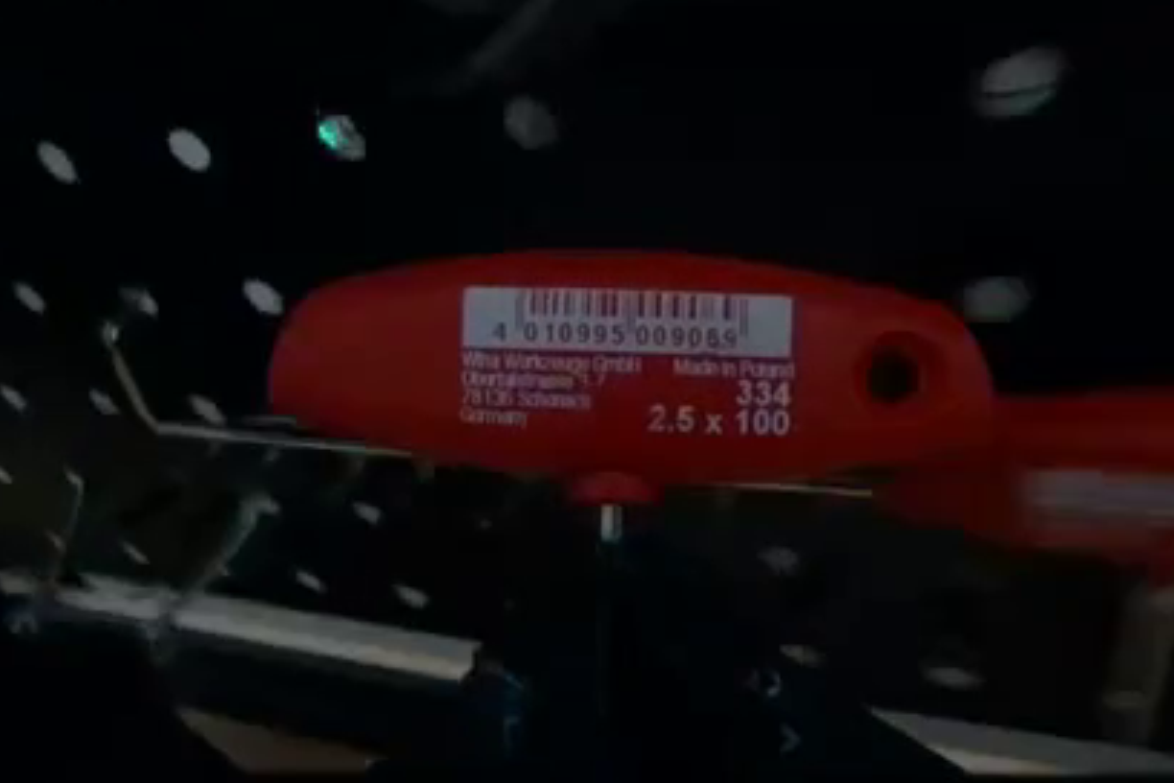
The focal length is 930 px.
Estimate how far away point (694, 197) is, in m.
0.135
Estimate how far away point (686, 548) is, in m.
0.191
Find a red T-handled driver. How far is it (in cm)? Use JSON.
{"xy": [628, 372], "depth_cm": 9.6}
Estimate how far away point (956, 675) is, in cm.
19.3
